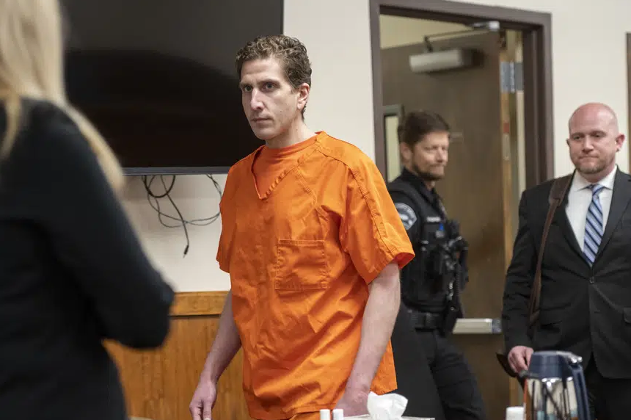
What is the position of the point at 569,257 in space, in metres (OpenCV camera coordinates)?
(0.90, 0.17, 3.71)

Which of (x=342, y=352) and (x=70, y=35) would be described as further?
(x=70, y=35)

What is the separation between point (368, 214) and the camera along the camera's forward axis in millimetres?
2534

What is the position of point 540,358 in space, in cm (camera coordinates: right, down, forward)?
(40, 27, 188)

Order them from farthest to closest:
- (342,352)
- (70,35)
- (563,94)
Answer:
(563,94) > (70,35) > (342,352)

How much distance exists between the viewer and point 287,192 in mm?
2616

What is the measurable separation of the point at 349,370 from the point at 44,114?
1.50 meters

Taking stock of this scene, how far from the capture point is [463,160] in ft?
18.4

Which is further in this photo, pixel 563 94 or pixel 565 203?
pixel 563 94

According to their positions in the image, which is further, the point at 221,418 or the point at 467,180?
the point at 467,180

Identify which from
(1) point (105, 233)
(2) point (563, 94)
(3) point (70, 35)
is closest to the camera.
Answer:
(1) point (105, 233)

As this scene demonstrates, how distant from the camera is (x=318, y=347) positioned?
253 centimetres

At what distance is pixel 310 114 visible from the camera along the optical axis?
13.8 ft

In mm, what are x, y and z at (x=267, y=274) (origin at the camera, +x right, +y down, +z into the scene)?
(-119, 161, 2594)

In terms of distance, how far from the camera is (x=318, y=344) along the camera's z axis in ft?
8.33

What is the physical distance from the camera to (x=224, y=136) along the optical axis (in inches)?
146

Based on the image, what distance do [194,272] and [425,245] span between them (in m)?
1.07

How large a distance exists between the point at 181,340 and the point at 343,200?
140cm

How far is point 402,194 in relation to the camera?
4.47 m

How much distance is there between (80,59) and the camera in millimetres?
3398

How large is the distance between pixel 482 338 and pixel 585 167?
192cm

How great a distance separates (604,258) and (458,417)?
1.11 m

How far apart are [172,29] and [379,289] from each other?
1490 mm
